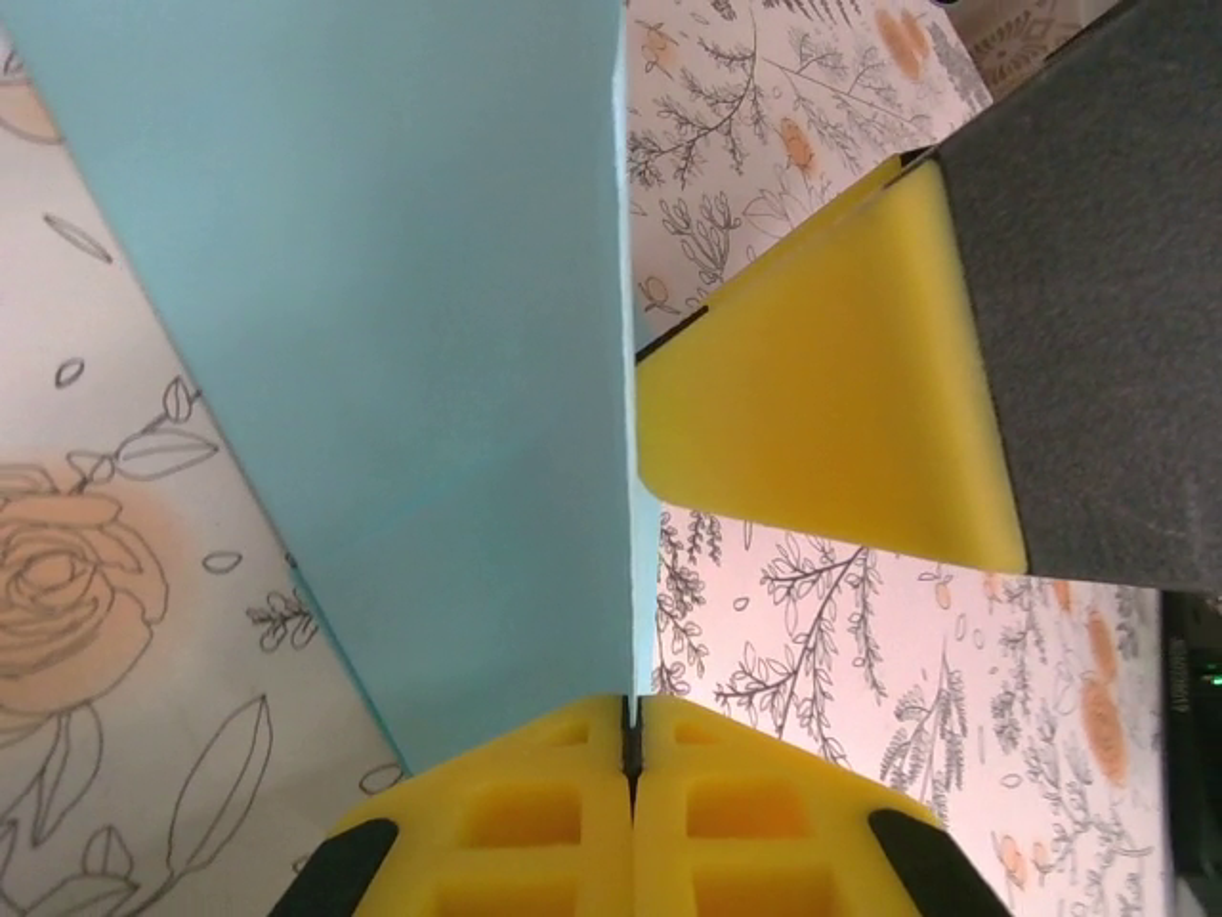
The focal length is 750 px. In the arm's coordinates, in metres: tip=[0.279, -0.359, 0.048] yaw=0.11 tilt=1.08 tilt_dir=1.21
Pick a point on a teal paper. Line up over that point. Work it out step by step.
Teal paper: pixel (363, 195)
Going straight down, the gripper lands at: (497, 749)
Gap right in the image ≈ -0.041 m
Gap up in the image ≈ 0.071 m
Image right, in the arm's axes = (cos(yaw), sin(yaw)) = (cos(0.11), sin(0.11)) = (0.994, 0.110)
Image up, in the arm's axes = (-sin(yaw), cos(yaw)) = (-0.110, 0.994)
Move = gap right × image right + gap up × image up = -0.041 × (0.994, 0.110) + 0.071 × (-0.110, 0.994) = (-0.049, 0.066) m
New position = tip + move = (0.279, -0.359) + (-0.049, 0.066) = (0.230, -0.293) m
Distance to move = √((-0.049)² + 0.066²) = 0.082 m
Already lined up (within 0.02 m)? 0.082 ≥ 0.02, so no
